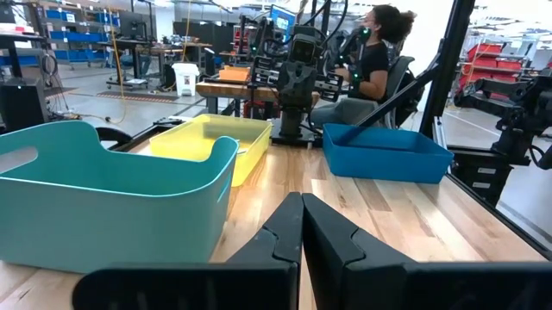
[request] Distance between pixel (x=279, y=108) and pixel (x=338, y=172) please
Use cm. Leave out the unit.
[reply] 25.6
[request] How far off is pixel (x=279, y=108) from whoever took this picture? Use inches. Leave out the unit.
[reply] 29.3
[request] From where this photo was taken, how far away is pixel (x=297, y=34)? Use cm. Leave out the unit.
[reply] 58.9
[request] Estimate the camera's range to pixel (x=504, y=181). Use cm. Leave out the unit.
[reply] 75.2
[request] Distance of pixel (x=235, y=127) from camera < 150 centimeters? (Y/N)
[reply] Y
